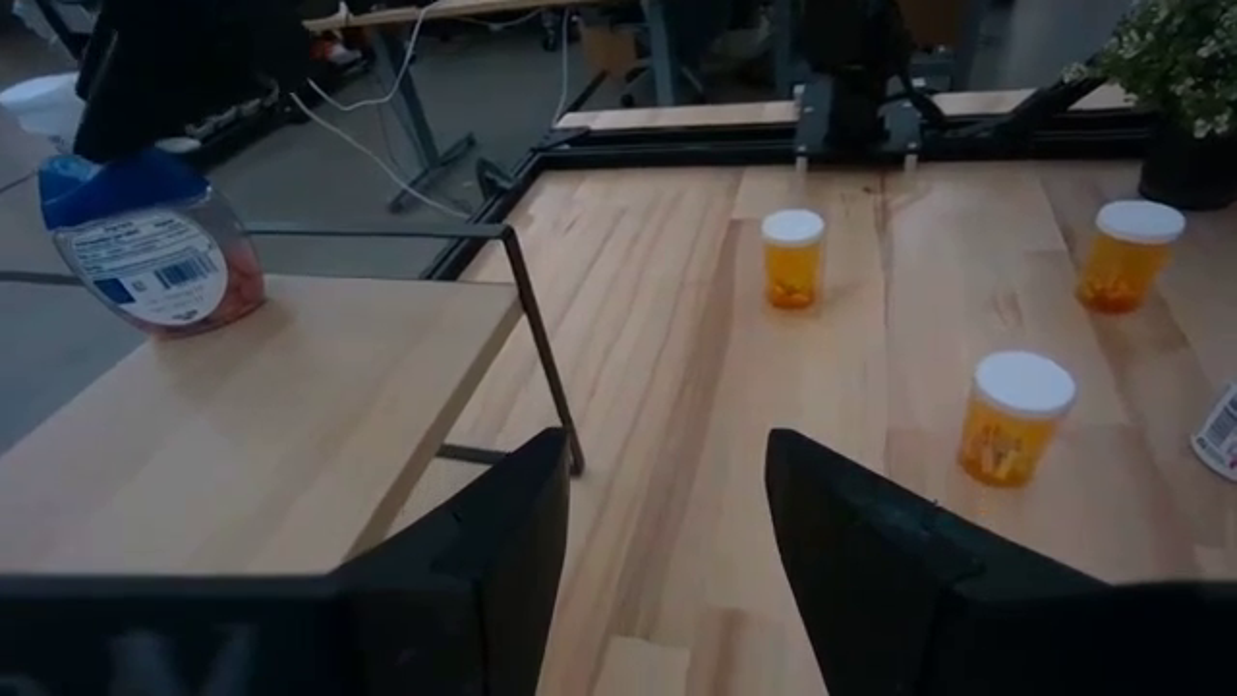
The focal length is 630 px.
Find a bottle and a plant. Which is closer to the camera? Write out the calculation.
Bottle: pixel (147, 232), depth ~ 27.6 cm
Plant: pixel (1170, 49), depth ~ 43.5 cm
Compare the depths: 27.6 < 43.5
Answer: bottle
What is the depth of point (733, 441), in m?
0.406
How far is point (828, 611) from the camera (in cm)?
8.3
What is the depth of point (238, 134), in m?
3.771
